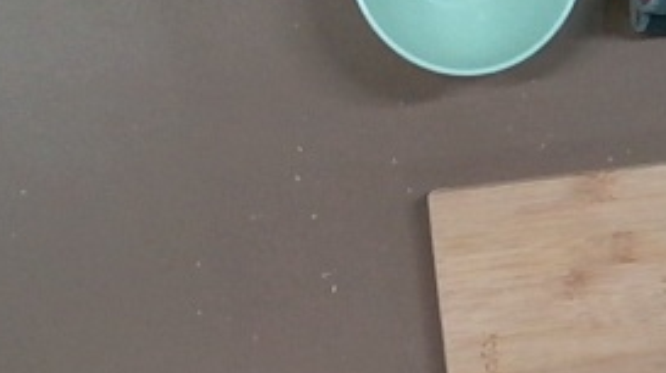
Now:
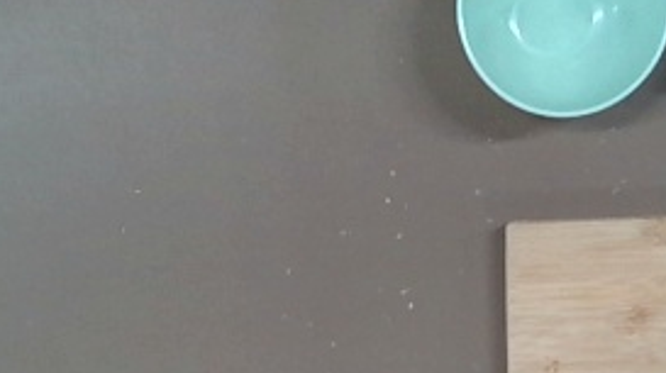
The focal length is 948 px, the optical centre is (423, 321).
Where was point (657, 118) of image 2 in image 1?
[579, 66]
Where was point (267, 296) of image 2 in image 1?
[178, 292]
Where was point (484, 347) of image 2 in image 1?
[416, 326]
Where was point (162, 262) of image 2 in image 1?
[60, 265]
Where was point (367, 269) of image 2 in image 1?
[283, 254]
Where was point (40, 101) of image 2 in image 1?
out of view
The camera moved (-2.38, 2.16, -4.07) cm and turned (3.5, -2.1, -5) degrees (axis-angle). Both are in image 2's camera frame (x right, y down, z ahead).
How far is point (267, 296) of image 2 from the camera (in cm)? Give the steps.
Match in image 1: (178, 292)
Lens distortion: small
Corrected for the turn = (178, 292) rotated by (-3.5, 2.1, 5) degrees = (216, 330)
Shift in x = 216 − 267 = -51 px
Pixels from centre = 216 − 423 = -207 px
Depth = (focal length × move right − pixels from centre × move ahead) ÷ shift = (948 × (-2.38) − (-207) × (-4.07)) ÷ (-51) = (-2256.24 − 842.49) ÷ (-51) = -3098.73 ÷ (-51) = 60.8 cm
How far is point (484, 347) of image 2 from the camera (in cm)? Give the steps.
Match in image 1: (416, 326)
Lens distortion: small
Corrected for the turn = (416, 326) rotated by (-3.5, 2.1, 5) degrees = (448, 385)
Shift in y = 385 − 347 = 38 px
Pixels from centre = 385 − 321 = 64 px
Depth = (focal length × move down − pixels from centre × move ahead) ÷ shift = (948 × 2.16 − 64 × (-4.07)) ÷ 38 = (2047.68 − (-260.48)) ÷ 38 = 2308.16 ÷ 38 = 60.7 cm
